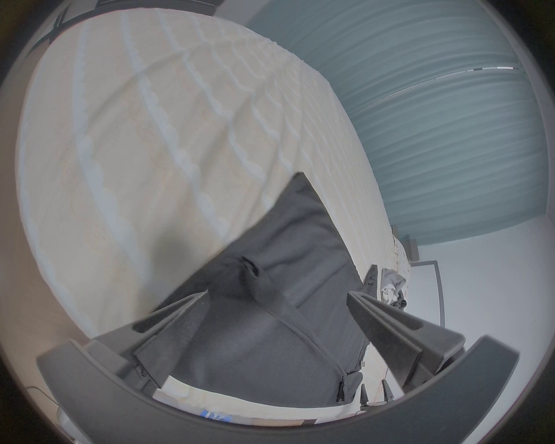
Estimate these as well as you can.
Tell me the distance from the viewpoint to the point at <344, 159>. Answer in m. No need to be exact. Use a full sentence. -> In camera coordinates, the point at <344, 159> has a depth of 0.48 m.
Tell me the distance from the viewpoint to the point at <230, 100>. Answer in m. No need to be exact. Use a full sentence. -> In camera coordinates, the point at <230, 100> has a depth of 0.17 m.
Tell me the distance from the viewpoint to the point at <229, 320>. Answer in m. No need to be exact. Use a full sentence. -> In camera coordinates, the point at <229, 320> has a depth of 0.12 m.
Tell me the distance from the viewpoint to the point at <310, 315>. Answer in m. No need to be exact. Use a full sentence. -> In camera coordinates, the point at <310, 315> has a depth of 0.20 m.
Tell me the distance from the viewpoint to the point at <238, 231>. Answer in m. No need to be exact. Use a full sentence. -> In camera coordinates, the point at <238, 231> has a depth of 0.15 m.
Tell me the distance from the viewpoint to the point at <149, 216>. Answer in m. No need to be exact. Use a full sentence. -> In camera coordinates, the point at <149, 216> has a depth of 0.10 m.
